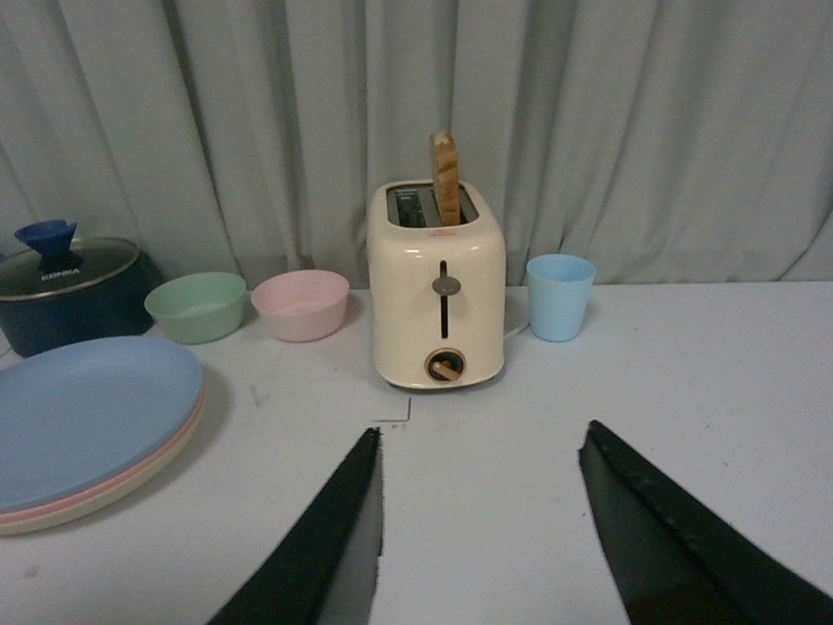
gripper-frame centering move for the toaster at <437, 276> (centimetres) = right 0.9 / down 12.5
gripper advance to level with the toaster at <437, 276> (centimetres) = 33.4
